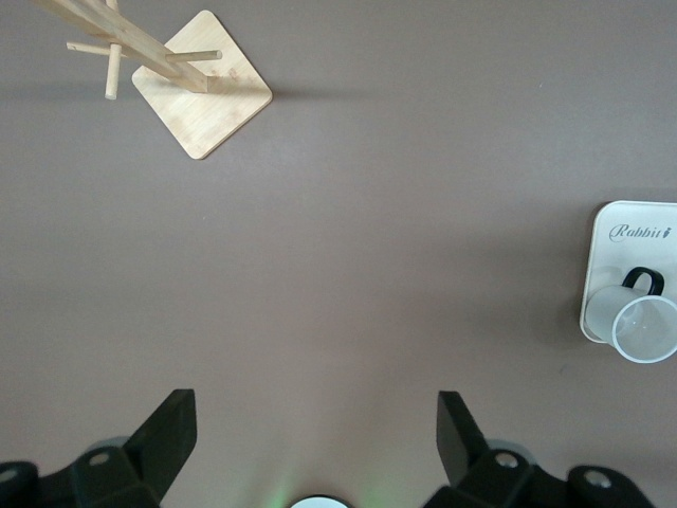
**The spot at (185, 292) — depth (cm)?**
67.9 centimetres

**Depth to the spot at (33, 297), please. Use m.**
0.699 metres

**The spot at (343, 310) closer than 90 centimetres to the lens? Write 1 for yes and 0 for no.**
1

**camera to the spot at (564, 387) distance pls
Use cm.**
66.3 centimetres

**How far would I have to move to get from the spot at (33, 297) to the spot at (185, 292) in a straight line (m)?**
0.272 metres

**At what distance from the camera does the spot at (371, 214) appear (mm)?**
639 millimetres

